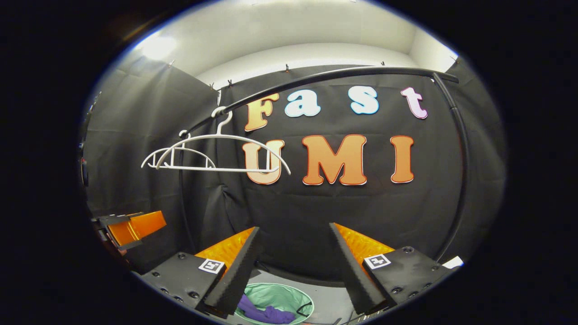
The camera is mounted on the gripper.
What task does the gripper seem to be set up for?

It seems to be set up for hanging up clothes.

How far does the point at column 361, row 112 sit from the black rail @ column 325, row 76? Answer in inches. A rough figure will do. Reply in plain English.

Best guess: 27 inches.

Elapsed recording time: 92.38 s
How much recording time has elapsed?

The elapsed recording time is 92.38 seconds.

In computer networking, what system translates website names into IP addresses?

Domain Name System (DNS)

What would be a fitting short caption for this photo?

Gripper facing a clothes rail

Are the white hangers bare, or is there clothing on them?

The white hangers are bare.

